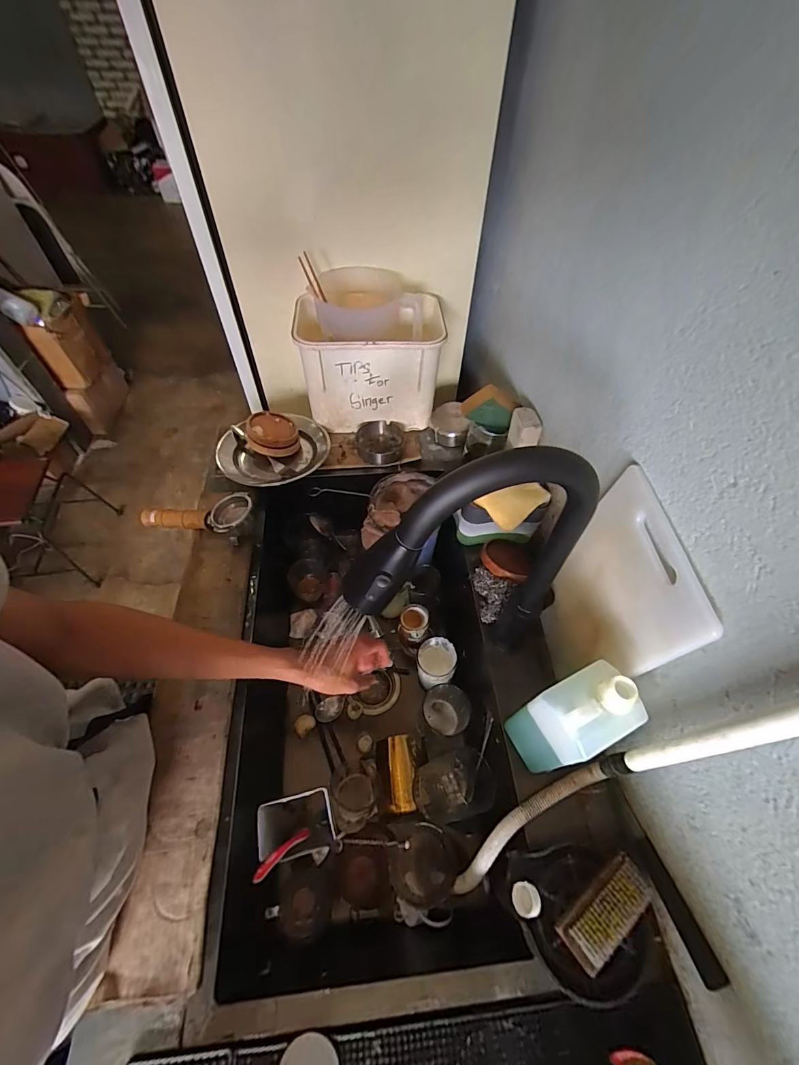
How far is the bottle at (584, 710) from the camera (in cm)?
45.7
